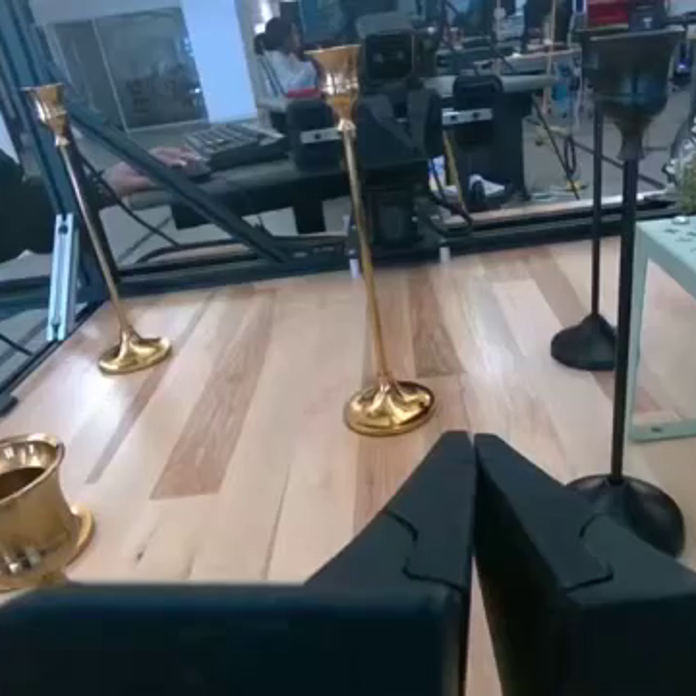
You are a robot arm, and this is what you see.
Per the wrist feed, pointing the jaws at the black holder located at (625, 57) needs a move up.
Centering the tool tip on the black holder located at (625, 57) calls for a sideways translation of 63 millimetres to the right.
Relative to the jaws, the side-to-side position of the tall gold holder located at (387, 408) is 28 millimetres to the left.
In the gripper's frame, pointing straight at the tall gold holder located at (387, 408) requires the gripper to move down.
